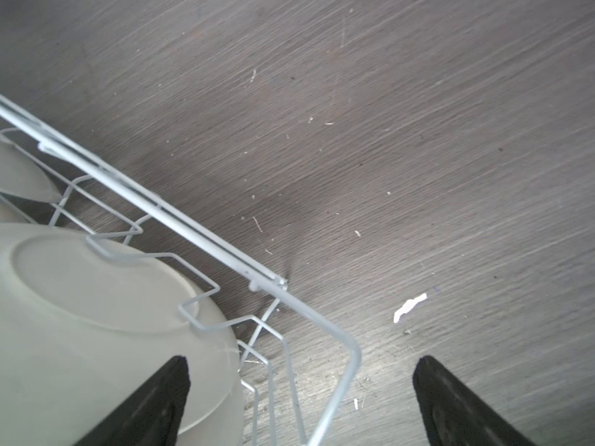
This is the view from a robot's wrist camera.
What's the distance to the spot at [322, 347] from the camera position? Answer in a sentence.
Judging by eye, the spot at [322, 347] is 21.7cm from the camera.
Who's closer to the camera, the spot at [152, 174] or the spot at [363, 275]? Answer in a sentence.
Between the spot at [152, 174] and the spot at [363, 275], the lens is nearest to the spot at [363, 275].
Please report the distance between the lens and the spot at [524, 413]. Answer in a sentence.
In camera coordinates, the spot at [524, 413] has a depth of 18.4cm.
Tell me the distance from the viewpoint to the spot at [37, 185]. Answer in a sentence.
From the viewpoint of this photo, the spot at [37, 185] is 28.2cm away.
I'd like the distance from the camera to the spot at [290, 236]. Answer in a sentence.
The spot at [290, 236] has a depth from the camera of 22.7cm.
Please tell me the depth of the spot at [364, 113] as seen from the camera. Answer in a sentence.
From where the picture was taken, the spot at [364, 113] is about 21.9cm away.
